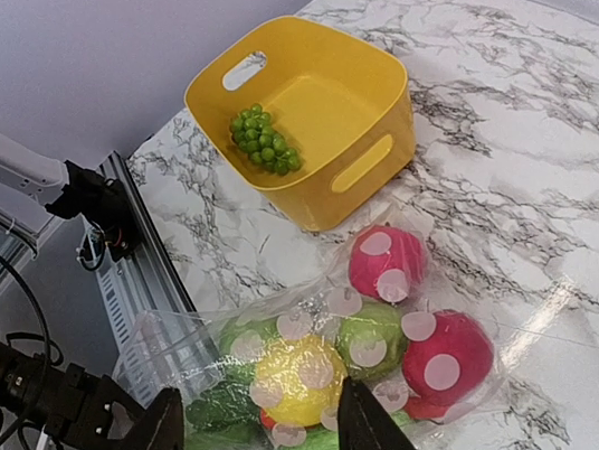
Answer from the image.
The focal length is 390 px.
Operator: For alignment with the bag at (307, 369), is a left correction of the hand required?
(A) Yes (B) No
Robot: B
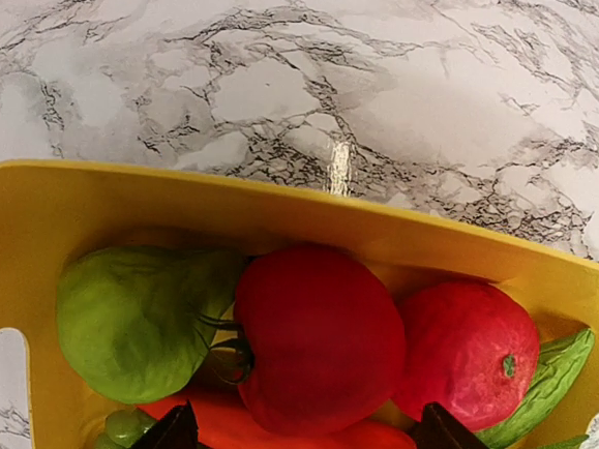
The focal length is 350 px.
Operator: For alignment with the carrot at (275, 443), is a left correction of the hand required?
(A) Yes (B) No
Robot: A
